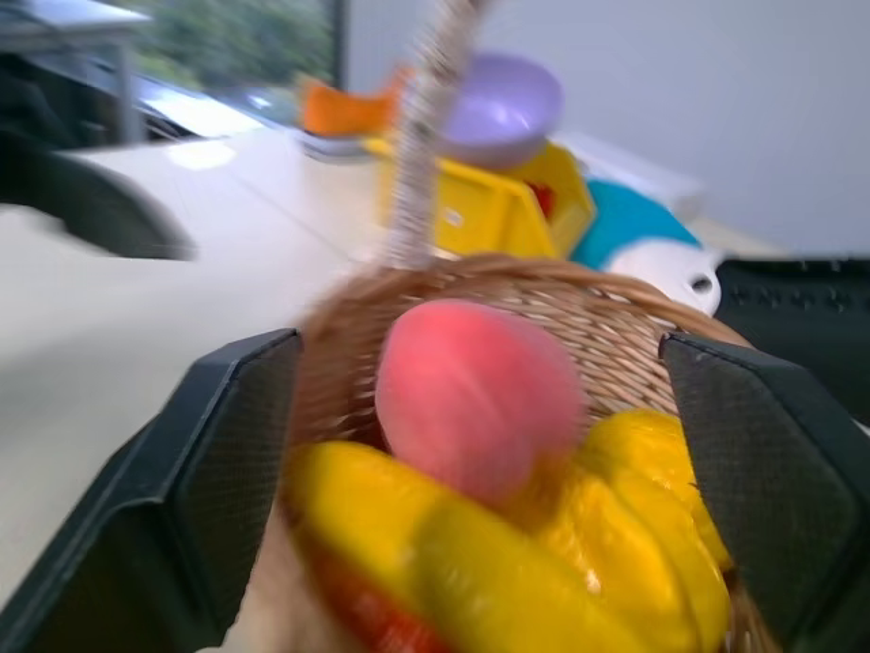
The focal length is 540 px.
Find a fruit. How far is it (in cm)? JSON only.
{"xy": [479, 393], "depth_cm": 16.7}
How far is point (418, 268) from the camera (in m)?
0.224
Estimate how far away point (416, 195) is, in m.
0.204
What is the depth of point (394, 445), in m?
0.181
